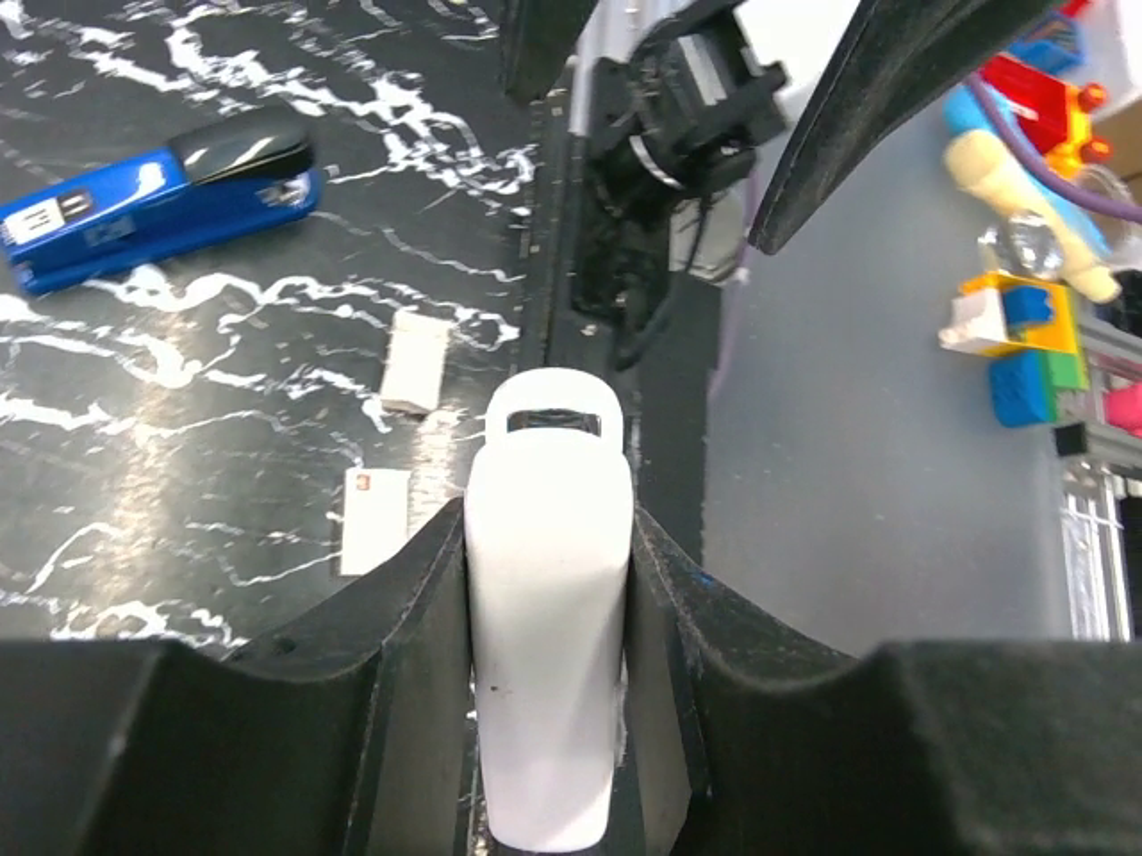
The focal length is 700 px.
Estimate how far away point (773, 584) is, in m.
0.472
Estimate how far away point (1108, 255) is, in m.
0.644
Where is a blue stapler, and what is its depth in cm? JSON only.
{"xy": [236, 177], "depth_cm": 33.2}
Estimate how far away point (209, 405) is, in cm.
35.2
